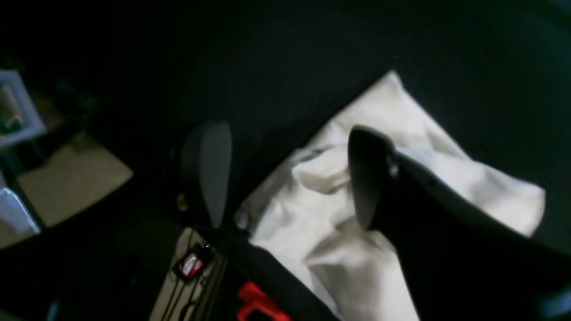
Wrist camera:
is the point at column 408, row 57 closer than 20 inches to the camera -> Yes.
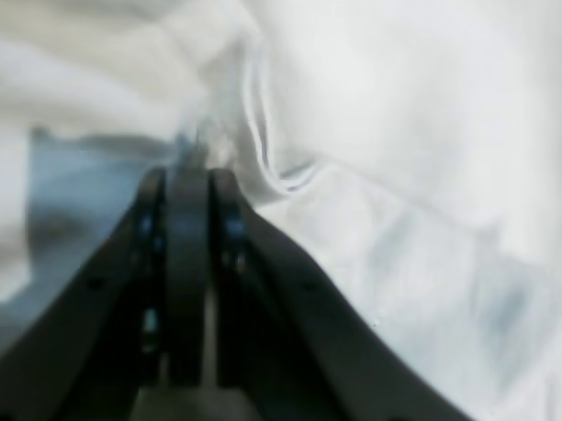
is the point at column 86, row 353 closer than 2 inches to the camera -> No.
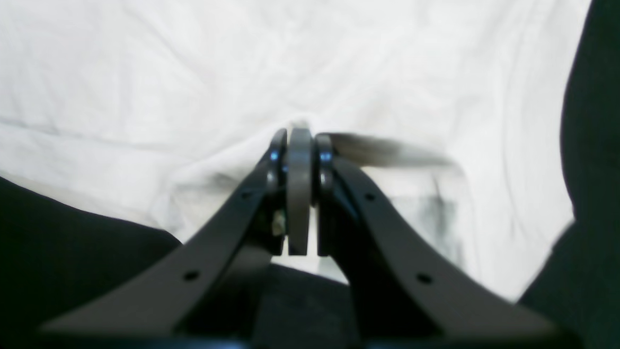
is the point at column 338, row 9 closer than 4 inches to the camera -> No.
